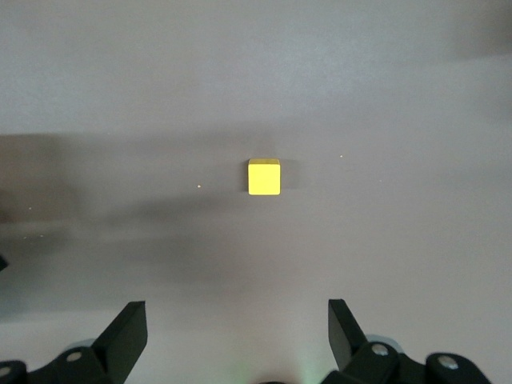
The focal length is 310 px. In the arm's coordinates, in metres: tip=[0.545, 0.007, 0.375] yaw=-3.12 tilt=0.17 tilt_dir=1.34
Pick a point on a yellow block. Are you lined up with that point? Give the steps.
Yellow block: at (264, 170)
Where the gripper would land: (257, 172)
Offset right in the image: about 0.010 m
Offset up in the image: about 0.004 m
Image right, in the arm's axes = (cos(yaw), sin(yaw)) = (cos(-3.12), sin(-3.12)) = (-1.000, -0.022)
Image up, in the arm's axes = (-sin(yaw), cos(yaw)) = (0.022, -1.000)
Move = offset right * image right + offset up * image up = 0.010 * (-1.000, -0.022) + 0.004 * (0.022, -1.000) = (-0.010, -0.004) m
New position = tip + move = (0.545, 0.007) + (-0.010, -0.004) = (0.535, 0.003) m
Length of the move = sqrt((-0.010)^2 + (-0.004)^2) = 0.011 m
Lined up (within 0.02 m)? 0.011 < 0.02, so yes
